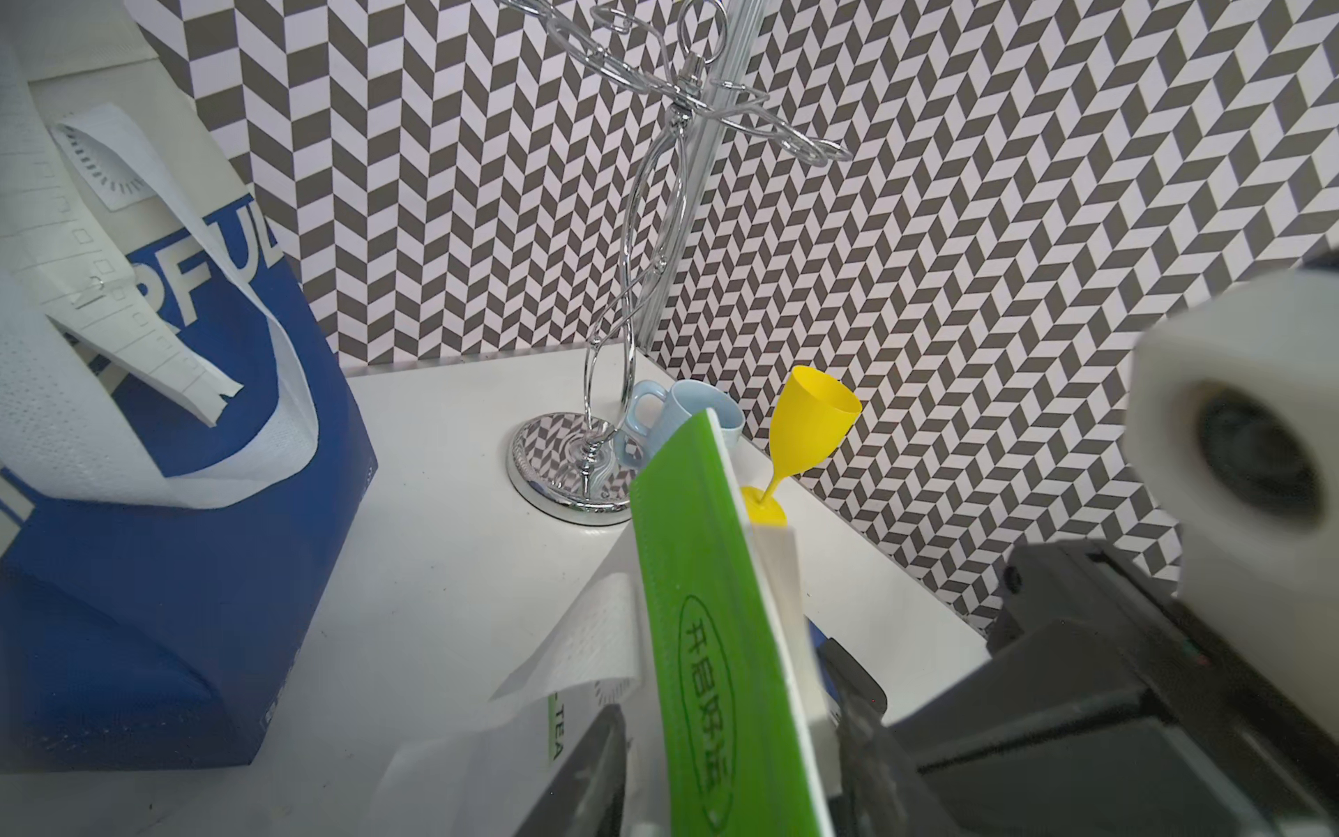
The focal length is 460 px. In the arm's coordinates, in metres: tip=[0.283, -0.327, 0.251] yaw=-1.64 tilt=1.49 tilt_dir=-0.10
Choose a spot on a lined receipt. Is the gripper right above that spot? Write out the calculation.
Lined receipt: at (155, 356)
Where the gripper would land: (712, 714)
Offset right in the picture ≈ -0.207 m
Offset up in the picture ≈ 0.116 m
Picture right, in the arm's axes = (cos(yaw), sin(yaw)) = (cos(-1.64), sin(-1.64)) = (-0.069, -0.998)
Picture up, in the arm's axes = (-sin(yaw), cos(yaw)) = (0.998, -0.069)
Move = offset right × picture right + offset up × picture up = -0.207 × (-0.069, -0.998) + 0.116 × (0.998, -0.069) = (0.130, 0.199) m
Target = tip + move = (0.283, -0.327) + (0.130, 0.199) = (0.413, -0.128) m
Length of the move = √(0.130² + 0.199²) = 0.238 m
Lined up (within 0.02 m)? 0.238 ≥ 0.02, so no
